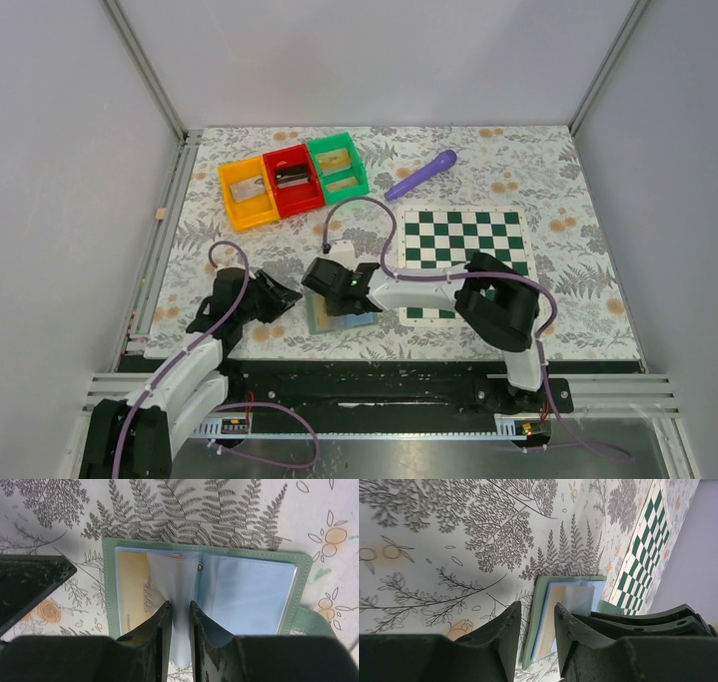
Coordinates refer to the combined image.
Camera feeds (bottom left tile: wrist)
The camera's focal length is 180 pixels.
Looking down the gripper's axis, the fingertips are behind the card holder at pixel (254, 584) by 0.006 m.
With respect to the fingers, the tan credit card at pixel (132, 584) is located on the left.
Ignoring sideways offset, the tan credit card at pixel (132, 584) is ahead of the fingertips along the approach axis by 0.016 m.
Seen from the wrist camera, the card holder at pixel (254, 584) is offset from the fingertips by 0.056 m right.
